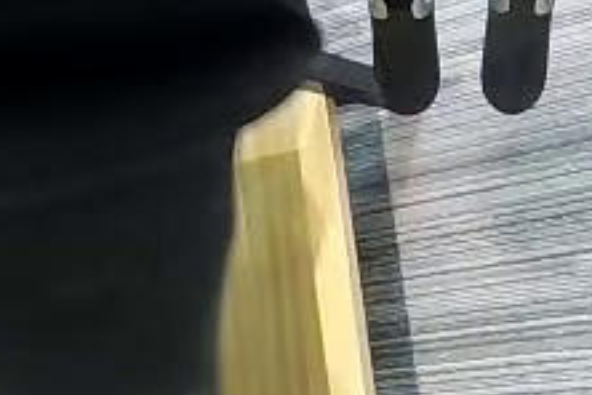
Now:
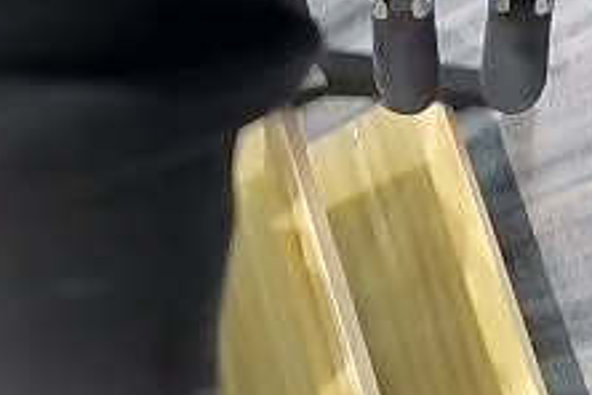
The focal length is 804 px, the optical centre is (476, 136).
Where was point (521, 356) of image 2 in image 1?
[357, 361]
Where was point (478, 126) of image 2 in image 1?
[359, 123]
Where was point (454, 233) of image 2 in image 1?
[314, 229]
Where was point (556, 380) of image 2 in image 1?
[390, 389]
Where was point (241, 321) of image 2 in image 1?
hidden
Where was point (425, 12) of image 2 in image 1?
on the gripper
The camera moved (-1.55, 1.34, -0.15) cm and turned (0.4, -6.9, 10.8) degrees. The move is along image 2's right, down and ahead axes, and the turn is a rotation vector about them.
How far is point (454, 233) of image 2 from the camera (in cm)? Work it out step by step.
Match in image 1: (314, 229)
Lens distortion: small
With the camera's turn undone = (314, 229) rotated by (-0.4, 6.9, -10.8) degrees = (433, 252)
Disparity in x = 433 - 454 = -21 px
Pixels from centre = 433 - 476 = -43 px
Depth = (focal length * move right - pixels from centre * move ahead) / disparity = (804 * (-1.55) - (-43) * (-0.15)) / (-21) = (-1246.2 - 6.45) / (-21) = -1252.65 / (-21) = 59.7 cm
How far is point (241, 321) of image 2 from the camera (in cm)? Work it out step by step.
Match in image 1: hidden, so can't triangulate
Estimated depth ~ 44.4 cm
